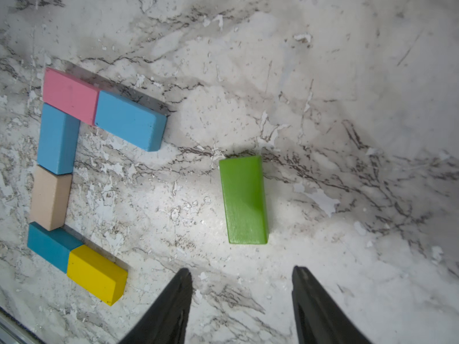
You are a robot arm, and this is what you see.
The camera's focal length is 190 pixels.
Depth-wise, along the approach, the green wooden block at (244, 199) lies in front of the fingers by 5.3cm.
